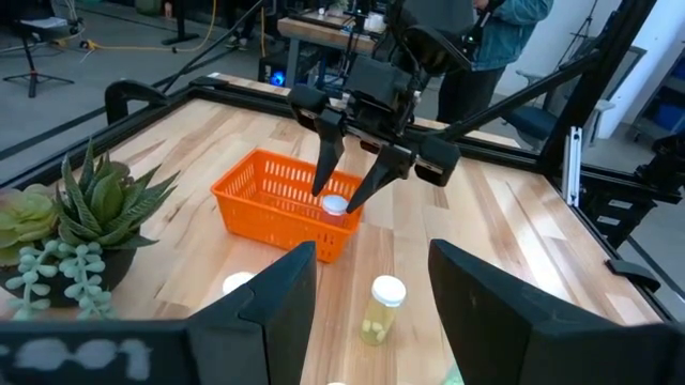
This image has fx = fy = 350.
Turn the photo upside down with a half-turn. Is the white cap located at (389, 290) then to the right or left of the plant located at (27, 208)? left
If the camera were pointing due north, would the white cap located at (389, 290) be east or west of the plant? east
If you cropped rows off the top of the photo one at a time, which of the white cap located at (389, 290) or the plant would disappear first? the plant
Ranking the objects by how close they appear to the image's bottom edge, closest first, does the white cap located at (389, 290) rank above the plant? yes
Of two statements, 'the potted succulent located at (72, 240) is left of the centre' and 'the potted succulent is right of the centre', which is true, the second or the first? the first
